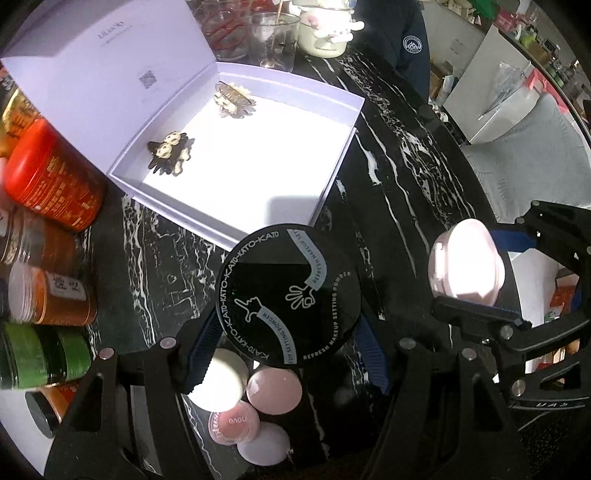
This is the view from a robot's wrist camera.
Compute the depth of the point at column 355, row 364 in camera coordinates. Answer in cm. Leave out the unit. Answer: 19.8
If I'm looking through this camera, how far away is the point at column 266, row 180 in cm? Leave out the unit. Answer: 25.3
Where along the depth axis is the point at column 120, row 133, counting from the camera in cm? Leave out the unit. Answer: 18.4
Assess if the point at column 177, row 124 is at a larger distance from the camera than the point at column 119, row 134. (yes/no) Answer: yes
Which is closest to the camera between the point at column 192, row 186 and the point at column 467, row 313? Answer: point at column 467, row 313
How far is the point at column 177, row 124 away from the point at column 467, row 313 in cm? Leave out the unit. Answer: 35.5
